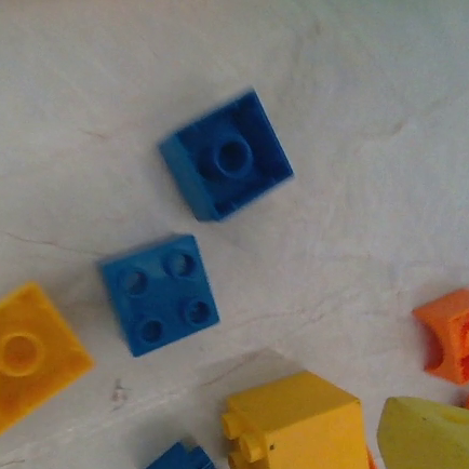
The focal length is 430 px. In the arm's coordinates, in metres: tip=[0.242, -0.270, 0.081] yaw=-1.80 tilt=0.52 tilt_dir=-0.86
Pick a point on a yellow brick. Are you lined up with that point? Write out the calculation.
Yellow brick: pixel (295, 439)
Where the gripper would land: (119, 352)
Gap right in the image: about 0.052 m
Gap up in the image: about -0.027 m
Image right, in the arm's axes = (cos(yaw), sin(yaw)) = (cos(-1.80), sin(-1.80)) = (-0.227, -0.974)
Image up, in the arm's axes = (-sin(yaw), cos(yaw)) = (0.974, -0.227)
Move = gap right * image right + gap up * image up = 0.052 * (-0.227, -0.974) + (-0.027) * (0.974, -0.227) = (-0.038, -0.045) m
Target = tip + move = (0.242, -0.270) + (-0.038, -0.045) = (0.204, -0.315) m
Length of the move = sqrt((-0.038)^2 + (-0.045)^2) = 0.059 m
Lined up (within 0.02 m)? 0.059 >= 0.02, so no
